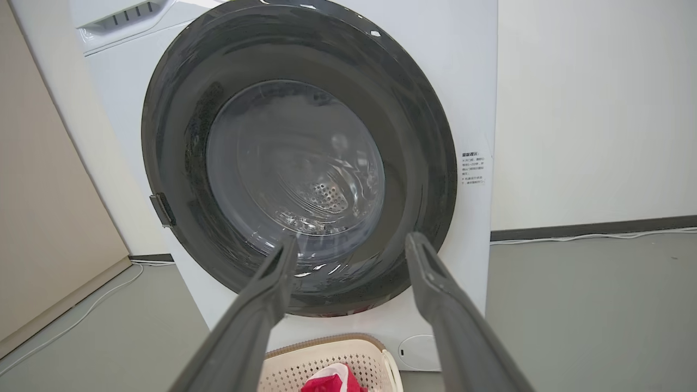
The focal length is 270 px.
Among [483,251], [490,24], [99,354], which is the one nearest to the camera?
[490,24]

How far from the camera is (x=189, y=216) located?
47.2 centimetres

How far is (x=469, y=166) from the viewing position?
34.0 cm

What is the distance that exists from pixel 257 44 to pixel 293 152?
0.173 metres

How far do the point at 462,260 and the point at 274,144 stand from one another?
35.5 centimetres

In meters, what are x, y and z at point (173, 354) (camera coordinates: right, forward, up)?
(-0.482, 0.715, -0.434)

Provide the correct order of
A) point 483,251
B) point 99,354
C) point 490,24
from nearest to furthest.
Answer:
point 490,24, point 483,251, point 99,354

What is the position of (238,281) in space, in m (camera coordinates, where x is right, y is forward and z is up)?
(-0.204, 0.493, -0.157)

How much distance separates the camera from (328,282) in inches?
18.37

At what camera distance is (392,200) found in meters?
0.377

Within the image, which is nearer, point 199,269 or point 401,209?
point 401,209

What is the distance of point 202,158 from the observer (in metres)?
0.449

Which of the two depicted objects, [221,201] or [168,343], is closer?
[221,201]

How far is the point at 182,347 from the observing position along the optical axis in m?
0.729

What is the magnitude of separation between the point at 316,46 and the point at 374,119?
0.109 meters

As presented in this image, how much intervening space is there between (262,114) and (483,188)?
341mm

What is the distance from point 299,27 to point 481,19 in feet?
0.648

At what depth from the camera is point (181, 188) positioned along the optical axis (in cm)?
45.6

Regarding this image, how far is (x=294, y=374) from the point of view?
52.9cm

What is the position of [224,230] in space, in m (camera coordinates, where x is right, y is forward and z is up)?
(-0.229, 0.489, -0.062)

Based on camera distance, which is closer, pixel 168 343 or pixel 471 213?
pixel 471 213

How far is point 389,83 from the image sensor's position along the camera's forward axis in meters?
0.305

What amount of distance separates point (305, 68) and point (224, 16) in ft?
0.349
